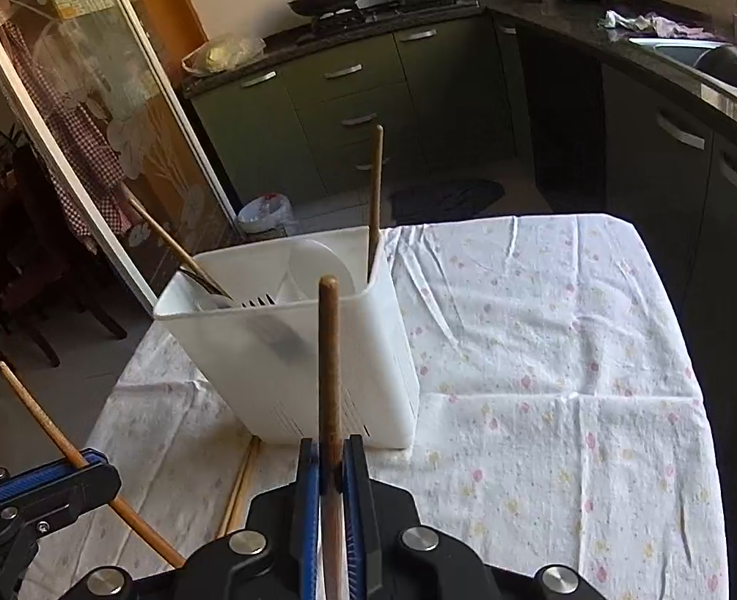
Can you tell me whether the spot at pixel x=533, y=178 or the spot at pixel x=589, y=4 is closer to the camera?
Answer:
The spot at pixel x=589, y=4.
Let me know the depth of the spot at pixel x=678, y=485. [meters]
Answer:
0.242 metres.
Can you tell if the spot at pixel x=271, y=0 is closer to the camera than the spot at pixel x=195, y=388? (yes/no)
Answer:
No.
